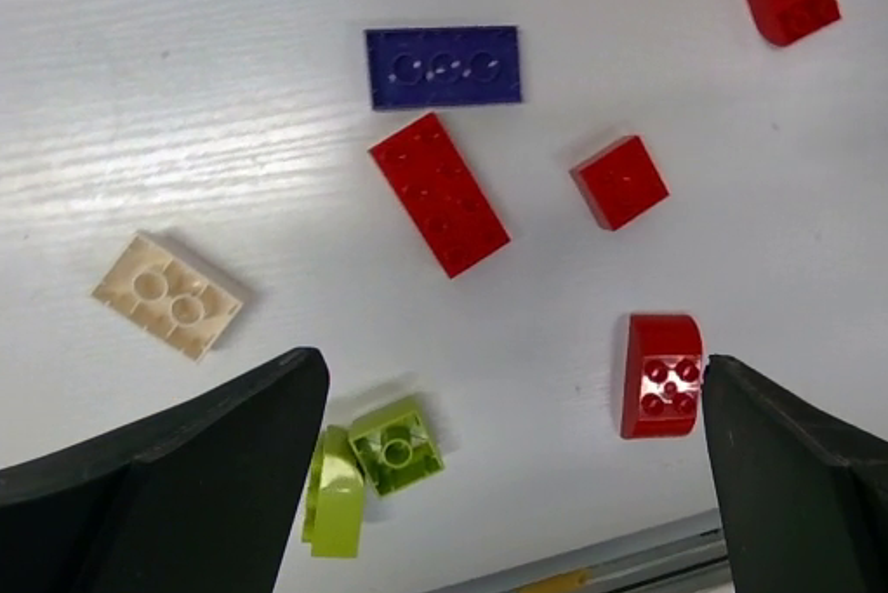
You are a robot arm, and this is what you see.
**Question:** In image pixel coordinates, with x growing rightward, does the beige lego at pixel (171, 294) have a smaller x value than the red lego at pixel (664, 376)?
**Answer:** yes

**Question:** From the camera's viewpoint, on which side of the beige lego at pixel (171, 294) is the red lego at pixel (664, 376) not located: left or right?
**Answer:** left

